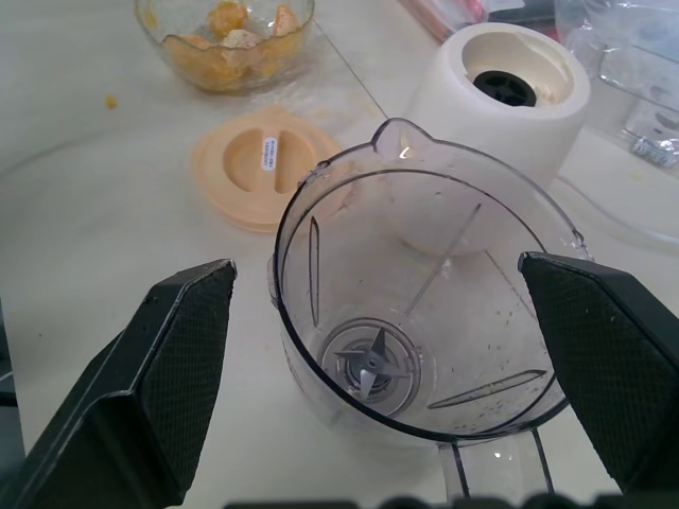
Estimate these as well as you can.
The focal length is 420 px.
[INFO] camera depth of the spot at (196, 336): 7.5 cm
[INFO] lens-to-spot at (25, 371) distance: 26.6 cm
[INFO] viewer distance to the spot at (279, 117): 36.6 cm
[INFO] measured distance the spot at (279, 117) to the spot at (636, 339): 34.3 cm
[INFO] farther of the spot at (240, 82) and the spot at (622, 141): the spot at (622, 141)
